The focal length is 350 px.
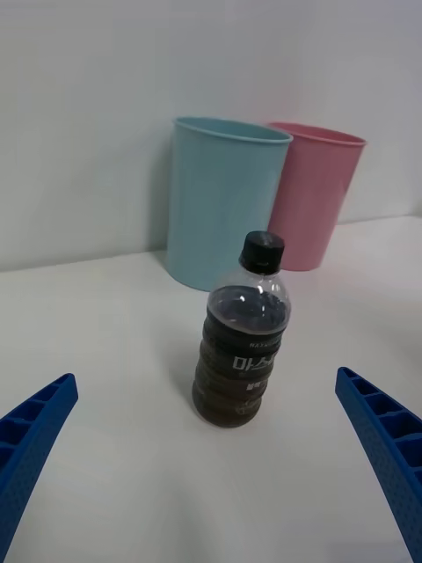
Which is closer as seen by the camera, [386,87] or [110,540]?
[110,540]

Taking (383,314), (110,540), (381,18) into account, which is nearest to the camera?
(110,540)

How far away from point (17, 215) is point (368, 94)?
2.218 feet

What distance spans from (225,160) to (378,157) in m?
0.54

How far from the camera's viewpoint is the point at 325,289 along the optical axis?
1.874 ft

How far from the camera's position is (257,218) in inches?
18.81

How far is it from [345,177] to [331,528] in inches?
18.33

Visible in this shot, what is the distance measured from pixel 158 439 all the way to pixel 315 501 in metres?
0.14

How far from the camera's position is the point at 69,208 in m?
0.50

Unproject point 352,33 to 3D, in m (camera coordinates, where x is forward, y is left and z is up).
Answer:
(0.589, -0.246, 0.429)

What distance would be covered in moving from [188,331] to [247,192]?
193 mm

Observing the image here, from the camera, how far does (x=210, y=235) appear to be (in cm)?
47.4

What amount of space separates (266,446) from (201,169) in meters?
0.32

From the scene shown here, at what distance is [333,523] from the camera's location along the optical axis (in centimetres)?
25.8

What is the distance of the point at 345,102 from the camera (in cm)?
65.9

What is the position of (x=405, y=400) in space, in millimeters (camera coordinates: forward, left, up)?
(376, -215, -129)

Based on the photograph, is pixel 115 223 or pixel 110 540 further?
pixel 115 223

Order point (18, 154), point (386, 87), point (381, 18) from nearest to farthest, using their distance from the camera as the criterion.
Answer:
point (18, 154), point (381, 18), point (386, 87)

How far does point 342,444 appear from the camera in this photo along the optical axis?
0.32 metres

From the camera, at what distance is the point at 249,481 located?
0.28m

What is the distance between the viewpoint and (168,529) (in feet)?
0.80

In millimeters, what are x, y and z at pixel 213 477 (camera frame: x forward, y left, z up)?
(279, -3, -157)

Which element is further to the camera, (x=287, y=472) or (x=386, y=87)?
(x=386, y=87)
